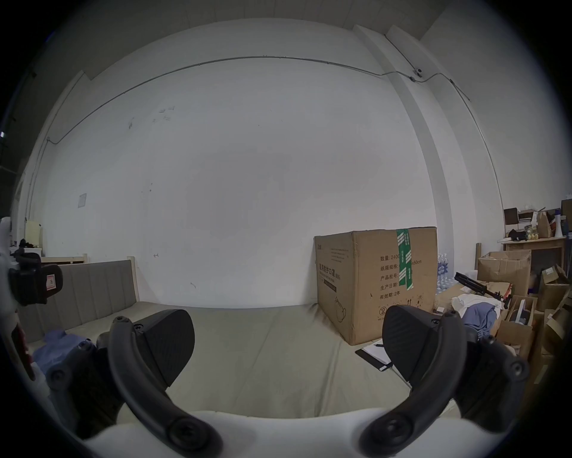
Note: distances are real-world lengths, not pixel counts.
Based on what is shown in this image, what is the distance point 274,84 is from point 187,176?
4.139 ft

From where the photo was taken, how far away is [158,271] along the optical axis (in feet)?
3.55

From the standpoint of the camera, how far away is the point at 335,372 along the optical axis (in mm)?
425

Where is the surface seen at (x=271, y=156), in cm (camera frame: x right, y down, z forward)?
(-11.4, -57.6, 125.2)

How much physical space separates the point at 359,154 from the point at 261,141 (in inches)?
33.97

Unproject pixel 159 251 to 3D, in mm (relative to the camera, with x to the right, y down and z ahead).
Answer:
(-1005, 173, 1100)

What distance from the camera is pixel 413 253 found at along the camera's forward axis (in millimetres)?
634

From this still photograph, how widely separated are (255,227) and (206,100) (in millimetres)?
1386

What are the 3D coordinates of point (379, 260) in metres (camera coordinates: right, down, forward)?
(0.381, 0.126, 0.616)

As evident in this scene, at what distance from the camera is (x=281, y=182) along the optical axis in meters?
1.24

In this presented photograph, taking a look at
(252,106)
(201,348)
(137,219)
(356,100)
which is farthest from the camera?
(356,100)

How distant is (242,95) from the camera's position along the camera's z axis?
1.28 metres

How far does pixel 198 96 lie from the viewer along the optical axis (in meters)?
1.24

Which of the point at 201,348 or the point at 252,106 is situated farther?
the point at 252,106

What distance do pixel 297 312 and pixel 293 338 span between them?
0.32 metres

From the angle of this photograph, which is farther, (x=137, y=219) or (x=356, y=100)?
(x=356, y=100)

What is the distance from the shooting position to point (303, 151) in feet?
4.20

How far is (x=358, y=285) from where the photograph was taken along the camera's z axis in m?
0.60

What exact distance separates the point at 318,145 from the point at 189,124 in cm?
118.8

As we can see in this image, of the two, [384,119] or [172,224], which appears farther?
[384,119]

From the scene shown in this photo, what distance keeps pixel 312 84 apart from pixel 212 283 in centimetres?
212.6

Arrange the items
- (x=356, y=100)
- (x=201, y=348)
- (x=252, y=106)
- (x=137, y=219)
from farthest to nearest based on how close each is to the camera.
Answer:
(x=356, y=100) → (x=252, y=106) → (x=137, y=219) → (x=201, y=348)

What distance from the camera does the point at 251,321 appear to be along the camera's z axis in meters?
0.89
